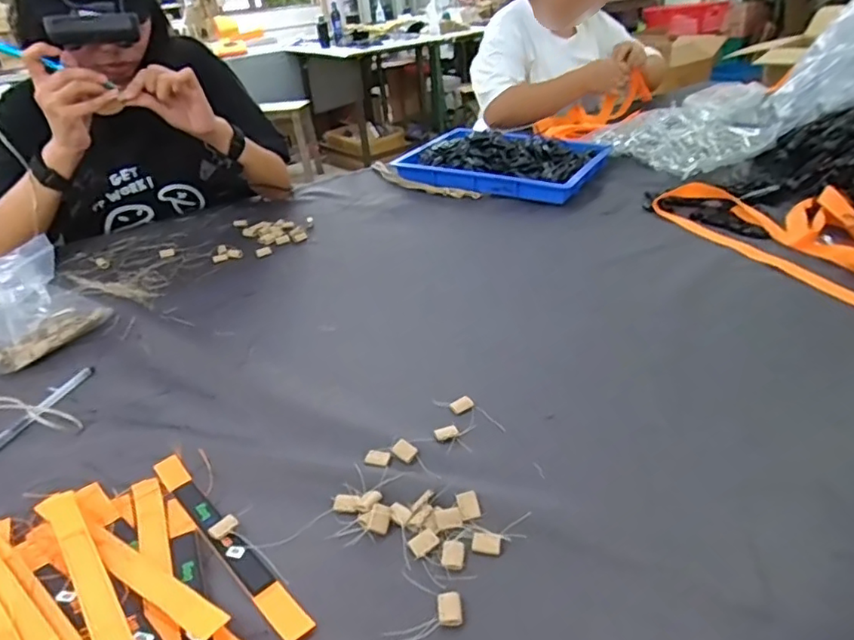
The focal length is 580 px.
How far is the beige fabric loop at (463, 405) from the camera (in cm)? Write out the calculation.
Endpoints: (451, 411), (473, 400)
Real span ≈ 2.3 cm
Span in the image = √((473 − 451)² + (411 − 400)²) = 25 px
Distance from the camera = focal length × real span / span in the image = 580 × 2.3 / 25 = 53.4 cm
